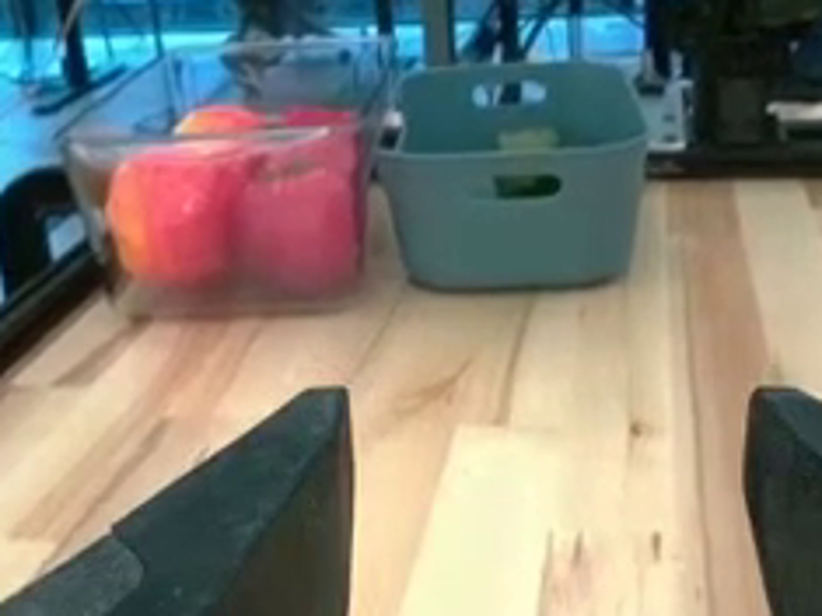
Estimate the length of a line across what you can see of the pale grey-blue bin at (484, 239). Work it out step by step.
True size ~ 13.2 cm
Opposite edges: (379, 176), (641, 176)
Size in pixels = 641 - 379 = 262 px
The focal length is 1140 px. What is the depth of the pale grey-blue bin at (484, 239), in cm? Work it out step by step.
Depth = focal length * true size / size in pixels = 1140 * 13.2 / 262 = 57.4 cm
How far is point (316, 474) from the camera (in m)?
0.087
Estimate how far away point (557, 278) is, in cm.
58.7
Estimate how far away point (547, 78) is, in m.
0.728
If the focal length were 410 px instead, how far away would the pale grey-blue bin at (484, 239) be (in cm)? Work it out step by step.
Depth = focal length * true size / size in pixels = 410 * 13.2 / 262 = 20.7 cm
